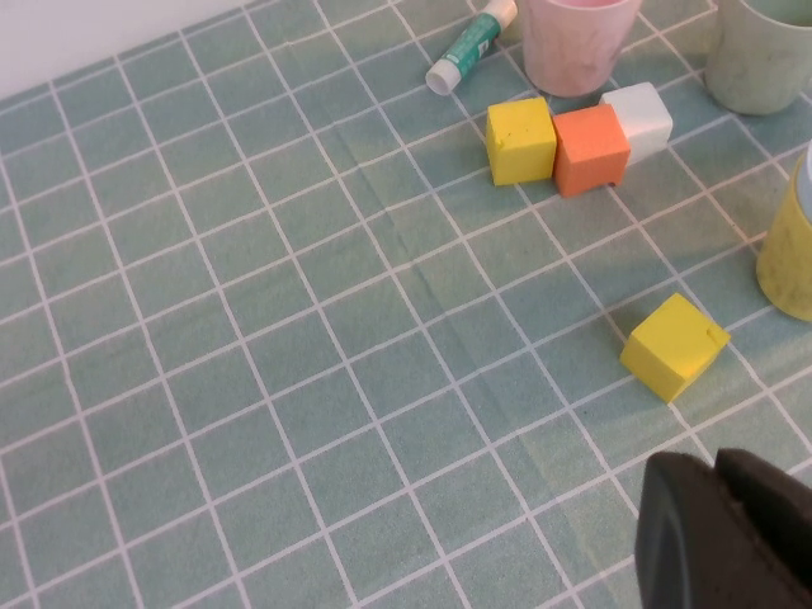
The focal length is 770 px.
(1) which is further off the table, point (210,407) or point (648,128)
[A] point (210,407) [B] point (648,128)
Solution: [B]
